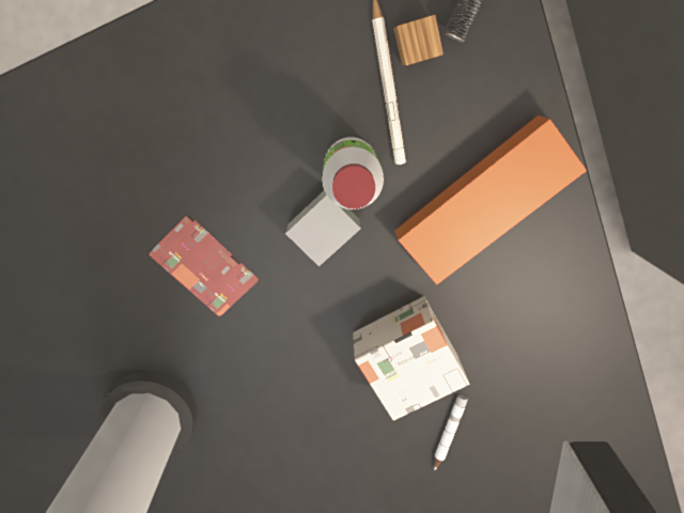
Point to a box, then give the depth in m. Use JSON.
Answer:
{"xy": [408, 359], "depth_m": 0.473}

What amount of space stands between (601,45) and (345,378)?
907 mm

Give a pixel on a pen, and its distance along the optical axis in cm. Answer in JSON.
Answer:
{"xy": [450, 430], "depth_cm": 54.9}

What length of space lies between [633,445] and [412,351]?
28.5 cm

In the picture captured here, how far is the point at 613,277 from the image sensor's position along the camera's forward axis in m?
0.506

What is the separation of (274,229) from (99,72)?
189 mm

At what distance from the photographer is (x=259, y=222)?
48.5 centimetres

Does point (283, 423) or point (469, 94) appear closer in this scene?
point (469, 94)

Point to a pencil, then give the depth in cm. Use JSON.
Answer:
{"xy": [388, 83], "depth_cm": 43.9}

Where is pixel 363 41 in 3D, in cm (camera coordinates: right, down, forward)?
(1.7, -17.1, 43.6)

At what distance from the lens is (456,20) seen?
40.9 centimetres

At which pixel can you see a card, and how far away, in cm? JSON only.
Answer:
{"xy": [203, 265], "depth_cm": 49.7}

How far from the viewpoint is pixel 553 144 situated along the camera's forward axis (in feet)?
1.432

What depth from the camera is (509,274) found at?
50.4 cm

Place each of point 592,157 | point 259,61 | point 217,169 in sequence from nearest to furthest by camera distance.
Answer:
point 259,61 → point 217,169 → point 592,157

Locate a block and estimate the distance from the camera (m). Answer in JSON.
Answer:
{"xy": [323, 228], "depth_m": 0.457}

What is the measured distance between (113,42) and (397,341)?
33.4cm

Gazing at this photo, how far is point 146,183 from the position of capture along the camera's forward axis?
47.3 centimetres

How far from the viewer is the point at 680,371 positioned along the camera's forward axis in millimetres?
1447

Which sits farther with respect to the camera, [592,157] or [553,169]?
[592,157]

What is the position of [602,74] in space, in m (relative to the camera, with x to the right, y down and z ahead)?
(0.530, -0.371, 1.117)

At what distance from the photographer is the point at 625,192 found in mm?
1232

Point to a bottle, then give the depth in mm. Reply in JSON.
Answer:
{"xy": [352, 173], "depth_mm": 376}
